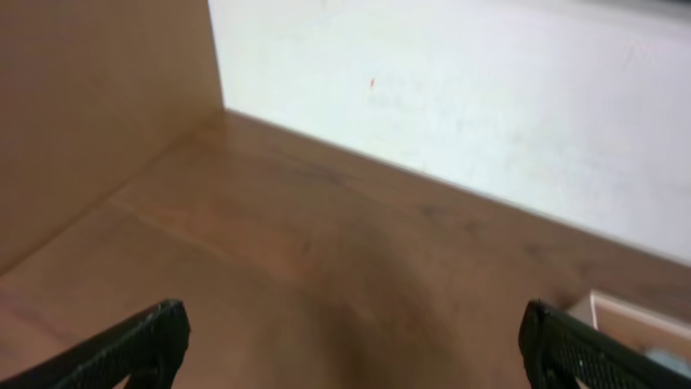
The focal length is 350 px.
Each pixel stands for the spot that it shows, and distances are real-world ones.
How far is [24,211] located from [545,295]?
79.8cm

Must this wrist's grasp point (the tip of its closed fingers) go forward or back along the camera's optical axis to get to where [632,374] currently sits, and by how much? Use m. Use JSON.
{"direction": "back", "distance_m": 0.035}

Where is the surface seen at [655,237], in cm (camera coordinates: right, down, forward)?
(56.4, 7.7, 63.5)

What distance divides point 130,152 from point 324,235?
387 mm

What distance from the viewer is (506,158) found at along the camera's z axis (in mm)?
650

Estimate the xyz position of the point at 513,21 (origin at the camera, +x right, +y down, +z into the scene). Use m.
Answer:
(0.244, -0.256, 0.512)

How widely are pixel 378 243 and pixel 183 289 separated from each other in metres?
0.311

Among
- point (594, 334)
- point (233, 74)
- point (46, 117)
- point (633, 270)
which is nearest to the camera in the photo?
point (594, 334)

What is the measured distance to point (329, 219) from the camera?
24.73 inches

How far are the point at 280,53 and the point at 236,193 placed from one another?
0.965ft

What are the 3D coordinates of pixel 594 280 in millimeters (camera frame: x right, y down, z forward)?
(421, 146, 593)

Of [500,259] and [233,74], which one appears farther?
[233,74]

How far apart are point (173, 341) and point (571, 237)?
74.0cm

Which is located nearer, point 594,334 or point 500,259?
point 594,334

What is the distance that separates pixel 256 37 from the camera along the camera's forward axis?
69.8cm

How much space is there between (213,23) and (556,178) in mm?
738

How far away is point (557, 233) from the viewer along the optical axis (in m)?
0.661

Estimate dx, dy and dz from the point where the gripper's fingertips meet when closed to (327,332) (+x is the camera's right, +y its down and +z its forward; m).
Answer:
(-0.027, 0.156, 0.388)

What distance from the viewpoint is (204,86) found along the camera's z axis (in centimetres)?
76.4

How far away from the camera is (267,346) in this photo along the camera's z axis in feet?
1.513

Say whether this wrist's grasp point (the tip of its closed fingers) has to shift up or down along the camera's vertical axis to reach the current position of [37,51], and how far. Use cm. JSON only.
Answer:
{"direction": "up", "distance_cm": 21.9}

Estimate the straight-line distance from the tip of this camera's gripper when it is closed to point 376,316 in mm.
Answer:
438

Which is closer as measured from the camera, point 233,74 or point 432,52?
point 432,52

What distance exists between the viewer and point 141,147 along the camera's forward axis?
65.7 centimetres

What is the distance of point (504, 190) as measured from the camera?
696 millimetres

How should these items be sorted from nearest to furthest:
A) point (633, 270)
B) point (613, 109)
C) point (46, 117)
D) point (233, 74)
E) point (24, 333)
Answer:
1. point (24, 333)
2. point (46, 117)
3. point (613, 109)
4. point (633, 270)
5. point (233, 74)

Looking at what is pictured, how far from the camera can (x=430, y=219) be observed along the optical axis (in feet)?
2.145
